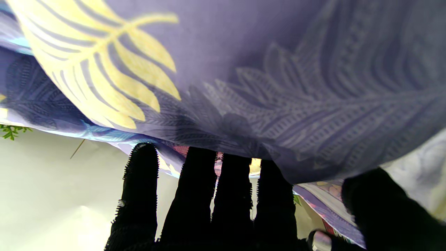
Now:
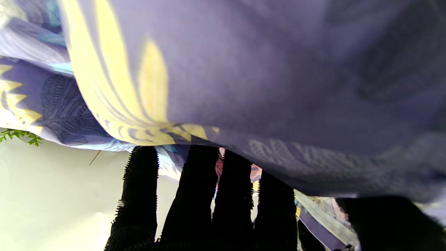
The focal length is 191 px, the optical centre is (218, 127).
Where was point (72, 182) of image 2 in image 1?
[52, 177]
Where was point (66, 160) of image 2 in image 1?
[45, 154]
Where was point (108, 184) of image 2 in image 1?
[90, 178]
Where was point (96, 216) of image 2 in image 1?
[80, 210]
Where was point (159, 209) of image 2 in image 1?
hidden
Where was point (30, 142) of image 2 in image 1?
[5, 136]
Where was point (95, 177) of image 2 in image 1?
[77, 171]
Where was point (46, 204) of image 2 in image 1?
[24, 199]
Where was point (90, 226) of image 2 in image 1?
[72, 220]
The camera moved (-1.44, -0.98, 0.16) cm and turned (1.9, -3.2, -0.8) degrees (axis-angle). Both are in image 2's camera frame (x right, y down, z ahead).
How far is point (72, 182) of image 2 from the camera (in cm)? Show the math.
Same point in image 1: (52, 177)
Lens distortion: small
Corrected for the turn = (52, 177) rotated by (-1.9, 3.2, 0.8) degrees = (68, 179)
Disparity in x = 68 - 72 = -4 px, too small to triangulate
Depth by eye ≈ 51.6 cm
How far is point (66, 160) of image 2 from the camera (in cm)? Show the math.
Same point in image 1: (45, 154)
Lens distortion: small
Corrected for the turn = (45, 154) rotated by (-1.9, 3.2, 0.8) degrees = (62, 157)
Disparity in x = 62 - 66 = -4 px, too small to triangulate
Depth by eye ≈ 52.8 cm
